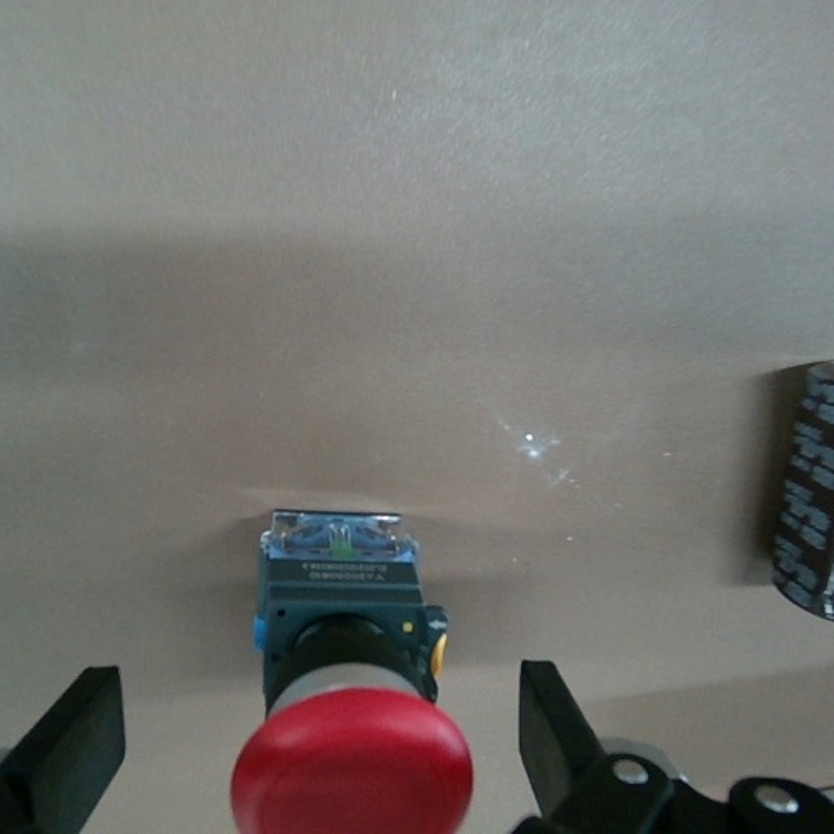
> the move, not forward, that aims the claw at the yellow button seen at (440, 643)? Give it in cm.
right 2.6 cm / up 1.6 cm
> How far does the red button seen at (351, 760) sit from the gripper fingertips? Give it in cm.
around 6.6 cm
